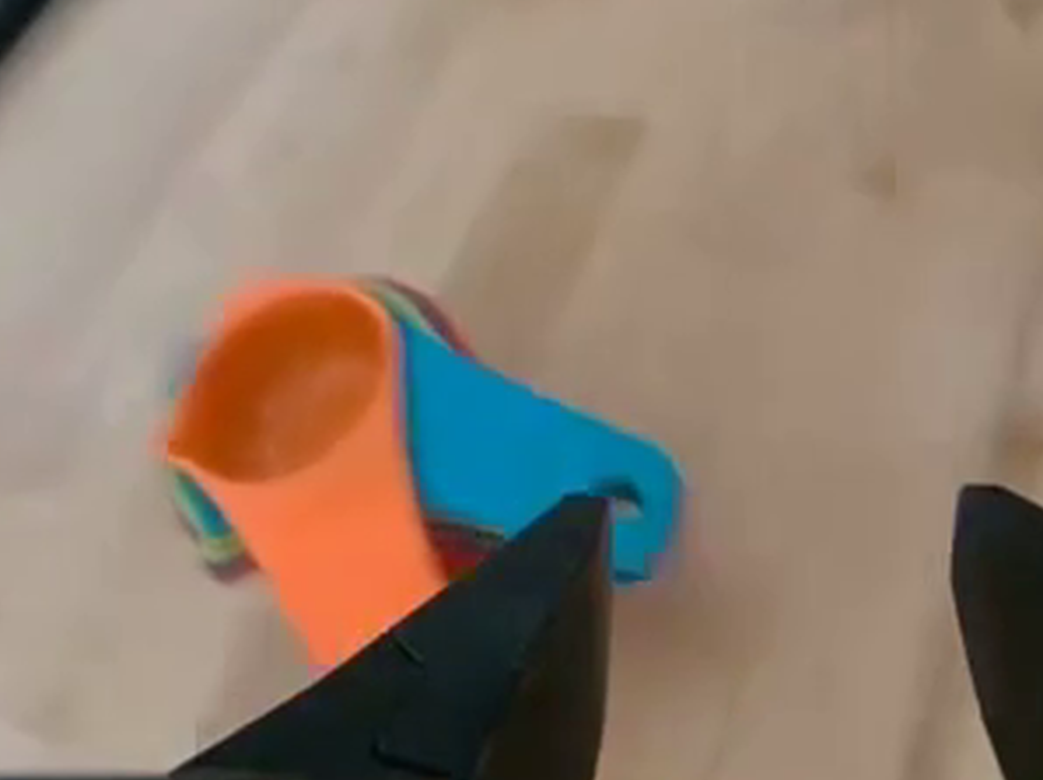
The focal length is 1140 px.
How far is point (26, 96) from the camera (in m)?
0.52
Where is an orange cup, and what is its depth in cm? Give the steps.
Pixel: (288, 435)
Edges: (231, 522), (399, 397)
Apparent span = sqrt((399 - 231)^2 + (522 - 397)^2) = 209 px
Physical span: about 4.9 cm
Distance from the camera = focal length * physical span / apparent span = 1140 * 4.9 / 209 = 26.7 cm
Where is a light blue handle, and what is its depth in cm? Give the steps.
Pixel: (505, 449)
Edges: (485, 529), (550, 401)
Apparent span = sqrt((550 - 485)^2 + (529 - 401)^2) = 144 px
Physical span: about 3.3 cm
Distance from the camera = focal length * physical span / apparent span = 1140 * 3.3 / 144 = 26.1 cm
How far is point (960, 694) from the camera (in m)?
0.26
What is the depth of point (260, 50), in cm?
48.2
